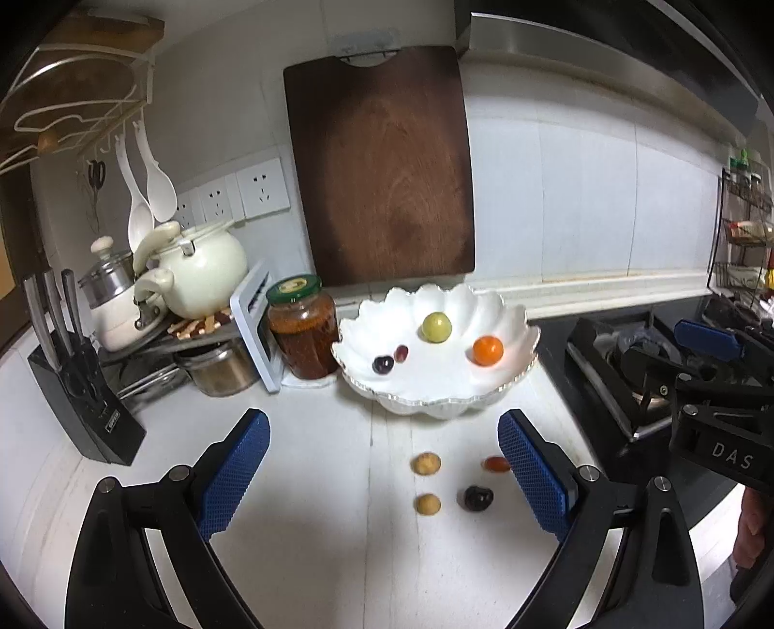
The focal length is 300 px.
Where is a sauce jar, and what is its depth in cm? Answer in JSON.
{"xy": [304, 334], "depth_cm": 39.6}
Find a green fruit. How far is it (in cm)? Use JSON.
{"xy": [437, 327], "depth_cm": 45.7}
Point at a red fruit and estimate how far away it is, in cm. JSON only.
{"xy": [495, 463], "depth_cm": 27.4}
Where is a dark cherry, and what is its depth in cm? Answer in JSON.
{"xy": [383, 364], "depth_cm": 42.0}
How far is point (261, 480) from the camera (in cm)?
30.2
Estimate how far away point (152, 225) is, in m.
0.353
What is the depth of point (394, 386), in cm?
40.2
